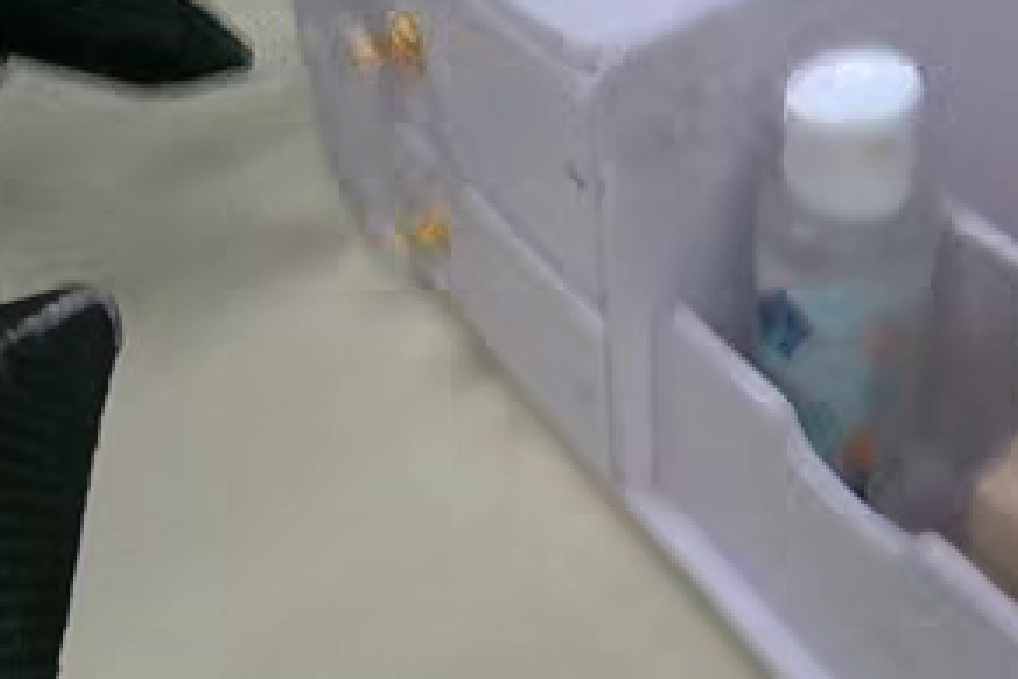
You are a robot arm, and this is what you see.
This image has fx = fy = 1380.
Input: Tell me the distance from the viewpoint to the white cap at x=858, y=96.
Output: 22.4 cm
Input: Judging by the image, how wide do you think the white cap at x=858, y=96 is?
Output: 2.1 cm
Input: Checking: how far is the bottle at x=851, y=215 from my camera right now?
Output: 22.9 cm
